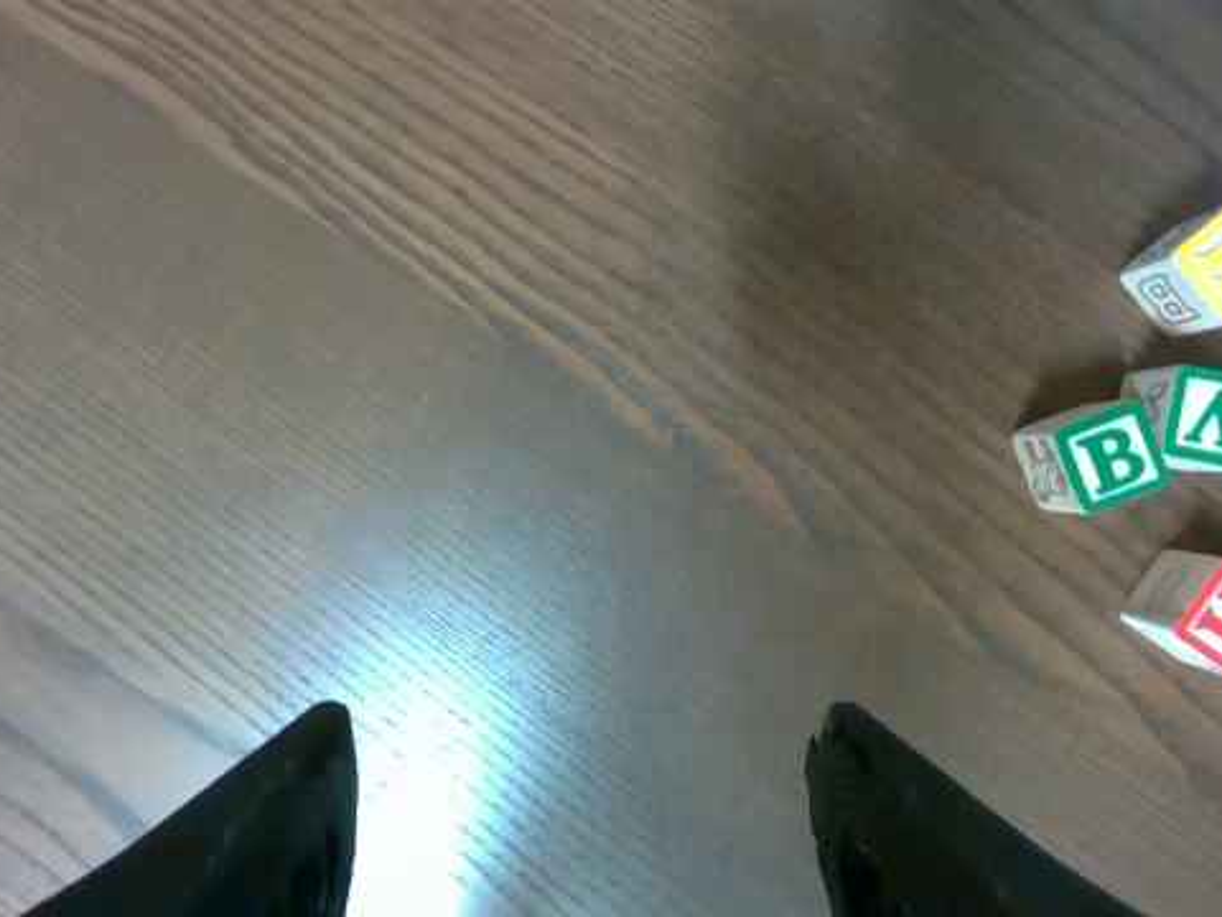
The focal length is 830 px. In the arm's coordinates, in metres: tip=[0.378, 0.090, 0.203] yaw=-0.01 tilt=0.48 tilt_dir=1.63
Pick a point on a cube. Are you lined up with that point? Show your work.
Cube: at (1218, 263)
Going straight down, the gripper lands at: (595, 564)
Offset right in the image ≈ 0.201 m
Offset up in the image ≈ 0.103 m
Image right, in the arm's axes = (cos(yaw), sin(yaw)) = (cos(-0.01), sin(-0.01)) = (1.000, -0.010)
Image up, in the arm's axes = (-sin(yaw), cos(yaw)) = (0.010, 1.000)
Move = offset right * image right + offset up * image up = 0.201 * (1.000, -0.010) + 0.103 * (0.010, 1.000) = (0.202, 0.101) m
New position = tip + move = (0.378, 0.090) + (0.202, 0.101) = (0.580, 0.191) m
Distance to move = sqrt(0.202^2 + 0.101^2) = 0.226 m
Lined up (within 0.02 m)? 0.226 >= 0.02, so no
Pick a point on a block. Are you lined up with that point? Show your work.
Block: at (1218, 620)
Going straight down, the gripper lands at: (595, 564)
Offset right in the image ≈ 0.201 m
Offset up in the image ≈ -0.012 m
Image right, in the arm's axes = (cos(yaw), sin(yaw)) = (cos(-0.01), sin(-0.01)) = (1.000, -0.010)
Image up, in the arm's axes = (-sin(yaw), cos(yaw)) = (0.010, 1.000)
Move = offset right * image right + offset up * image up = 0.201 * (1.000, -0.010) + (-0.012) * (0.010, 1.000) = (0.201, -0.014) m
New position = tip + move = (0.378, 0.090) + (0.201, -0.014) = (0.579, 0.076) m
Distance to move = sqrt(0.201^2 + (-0.014)^2) = 0.201 m
Lined up (within 0.02 m)? 0.201 >= 0.02, so no
